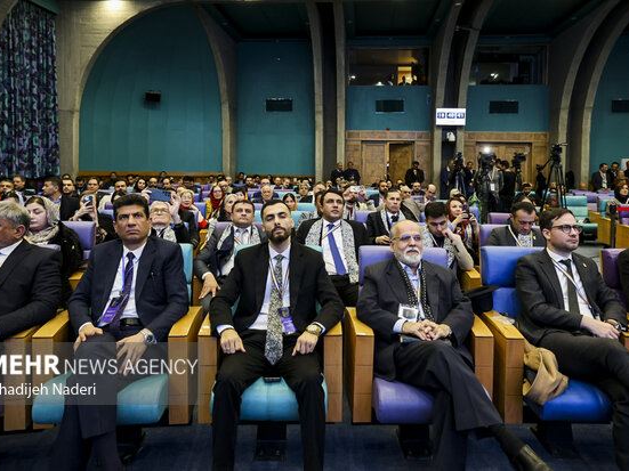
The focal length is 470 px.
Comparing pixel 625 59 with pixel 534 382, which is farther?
pixel 625 59

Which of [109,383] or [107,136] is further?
[107,136]

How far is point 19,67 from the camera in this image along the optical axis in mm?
9770

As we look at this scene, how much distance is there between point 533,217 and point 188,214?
2965 millimetres

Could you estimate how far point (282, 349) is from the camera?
226cm

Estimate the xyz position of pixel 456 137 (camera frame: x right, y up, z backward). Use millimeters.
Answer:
(4000, 2778, -13360)

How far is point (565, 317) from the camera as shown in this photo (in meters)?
2.38

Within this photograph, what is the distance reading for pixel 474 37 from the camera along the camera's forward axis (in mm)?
11931

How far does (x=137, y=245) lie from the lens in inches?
97.1

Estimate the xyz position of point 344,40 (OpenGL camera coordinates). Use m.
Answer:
(0.75, 4.97, -11.96)

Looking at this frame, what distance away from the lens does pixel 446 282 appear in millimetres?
2543

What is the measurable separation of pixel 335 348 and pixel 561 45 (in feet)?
45.5

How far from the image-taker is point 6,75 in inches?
372

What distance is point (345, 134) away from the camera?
13.8 m

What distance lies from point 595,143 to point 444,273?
13722 mm

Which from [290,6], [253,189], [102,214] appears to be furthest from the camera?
[290,6]

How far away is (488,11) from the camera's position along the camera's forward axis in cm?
1118

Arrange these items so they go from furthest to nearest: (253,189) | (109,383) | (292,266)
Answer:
(253,189), (292,266), (109,383)

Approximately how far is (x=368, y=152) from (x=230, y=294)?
12147 mm

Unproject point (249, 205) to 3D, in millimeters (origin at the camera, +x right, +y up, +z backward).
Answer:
(-494, 225, -3545)

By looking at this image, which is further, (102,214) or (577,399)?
(102,214)

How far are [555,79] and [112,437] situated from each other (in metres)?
14.7

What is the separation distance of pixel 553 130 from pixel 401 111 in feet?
14.2
